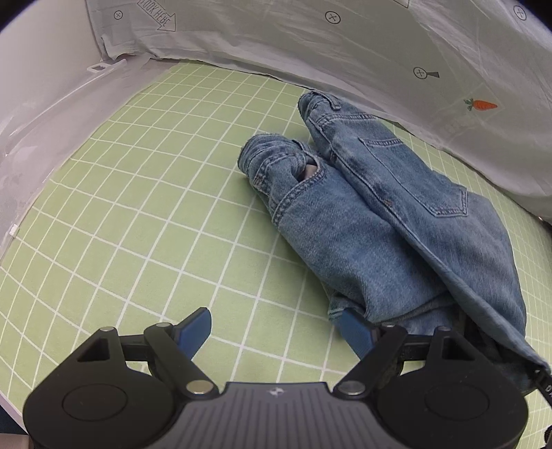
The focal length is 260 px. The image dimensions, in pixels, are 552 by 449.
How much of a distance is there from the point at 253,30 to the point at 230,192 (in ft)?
1.230

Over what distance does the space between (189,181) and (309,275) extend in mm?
176

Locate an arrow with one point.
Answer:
[156,19]

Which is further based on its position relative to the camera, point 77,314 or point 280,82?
point 280,82

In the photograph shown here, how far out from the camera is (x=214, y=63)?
1.435 feet

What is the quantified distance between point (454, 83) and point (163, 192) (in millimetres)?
531

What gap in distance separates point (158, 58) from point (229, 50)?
181mm

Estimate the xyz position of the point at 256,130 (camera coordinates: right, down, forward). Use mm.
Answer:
(-23, -170, 351)

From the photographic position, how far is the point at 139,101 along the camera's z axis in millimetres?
352

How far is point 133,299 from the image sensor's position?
0.219m

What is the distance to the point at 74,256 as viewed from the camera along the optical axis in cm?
22.3

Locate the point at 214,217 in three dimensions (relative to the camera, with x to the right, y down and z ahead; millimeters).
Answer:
(-63, -33, 276)

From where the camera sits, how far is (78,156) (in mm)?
276

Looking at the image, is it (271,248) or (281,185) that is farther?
(271,248)

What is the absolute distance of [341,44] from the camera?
363 millimetres

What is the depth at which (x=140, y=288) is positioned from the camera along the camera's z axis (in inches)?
8.87

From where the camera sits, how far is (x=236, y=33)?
0.390 meters

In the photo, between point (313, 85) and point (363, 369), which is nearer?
point (363, 369)
